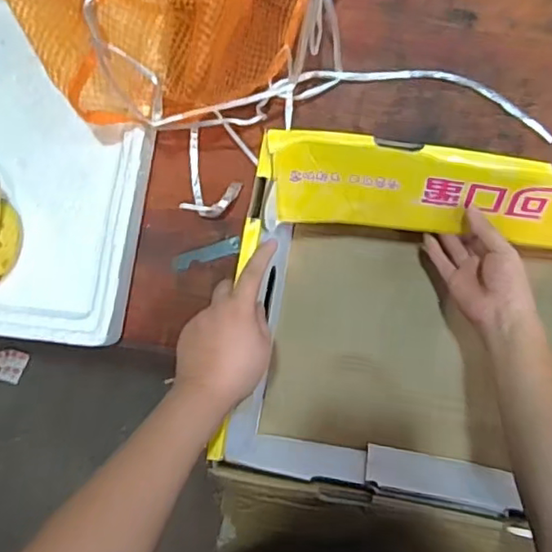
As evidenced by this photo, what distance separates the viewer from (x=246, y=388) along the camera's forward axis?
54.5cm

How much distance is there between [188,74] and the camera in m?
0.60

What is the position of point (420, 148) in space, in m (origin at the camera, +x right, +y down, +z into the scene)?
(0.141, -0.125, 0.558)

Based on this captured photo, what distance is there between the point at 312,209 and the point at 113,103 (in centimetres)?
28.4

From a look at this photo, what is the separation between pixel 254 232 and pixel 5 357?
1.22m

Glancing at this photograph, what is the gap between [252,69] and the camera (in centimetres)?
66.4

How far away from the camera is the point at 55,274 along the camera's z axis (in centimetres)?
75.1

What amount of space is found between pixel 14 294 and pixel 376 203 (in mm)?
456

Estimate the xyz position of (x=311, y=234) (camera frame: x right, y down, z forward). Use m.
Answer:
(0.044, -0.050, 0.710)

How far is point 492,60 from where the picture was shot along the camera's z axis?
71.6 cm

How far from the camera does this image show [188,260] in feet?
2.46

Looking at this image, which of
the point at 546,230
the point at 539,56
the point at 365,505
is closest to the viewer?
the point at 365,505

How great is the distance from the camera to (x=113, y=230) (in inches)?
28.61

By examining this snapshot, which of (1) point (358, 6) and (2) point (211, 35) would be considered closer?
(2) point (211, 35)

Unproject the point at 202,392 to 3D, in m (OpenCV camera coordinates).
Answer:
(-0.059, 0.097, 0.507)

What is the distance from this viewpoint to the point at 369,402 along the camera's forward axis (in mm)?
692

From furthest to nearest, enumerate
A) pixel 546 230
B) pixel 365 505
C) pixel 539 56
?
pixel 539 56 → pixel 546 230 → pixel 365 505

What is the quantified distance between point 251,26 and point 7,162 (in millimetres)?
365

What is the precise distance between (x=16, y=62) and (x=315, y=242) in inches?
17.81

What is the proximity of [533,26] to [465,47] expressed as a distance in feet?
0.30

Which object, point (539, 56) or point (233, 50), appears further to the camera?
point (539, 56)

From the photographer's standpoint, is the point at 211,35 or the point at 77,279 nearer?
the point at 211,35

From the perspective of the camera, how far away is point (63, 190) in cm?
76.9
